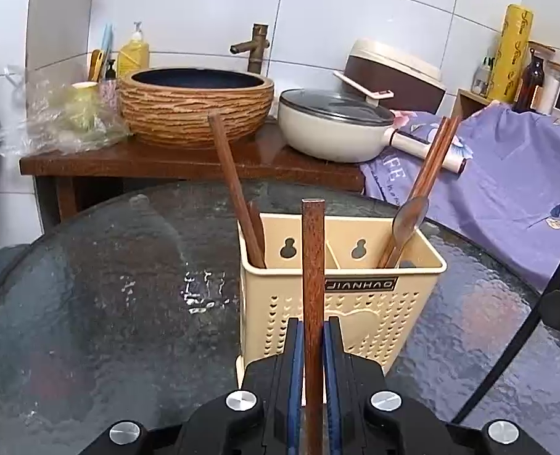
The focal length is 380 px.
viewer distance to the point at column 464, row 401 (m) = 0.321
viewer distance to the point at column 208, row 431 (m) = 0.069
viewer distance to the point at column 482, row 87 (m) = 1.146
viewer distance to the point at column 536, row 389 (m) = 0.330
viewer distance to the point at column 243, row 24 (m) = 1.031
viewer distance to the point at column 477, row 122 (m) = 1.020
